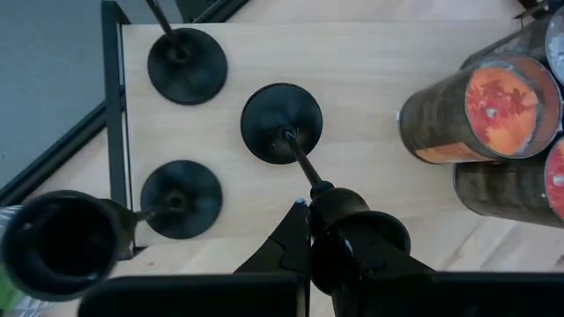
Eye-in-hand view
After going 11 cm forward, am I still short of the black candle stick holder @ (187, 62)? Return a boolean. true
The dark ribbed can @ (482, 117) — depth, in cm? 20.8 cm
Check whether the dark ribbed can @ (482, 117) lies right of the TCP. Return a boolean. true
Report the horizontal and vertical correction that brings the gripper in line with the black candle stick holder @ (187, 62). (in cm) left 9.4 cm; up 5.2 cm
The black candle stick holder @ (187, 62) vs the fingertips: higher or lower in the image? higher
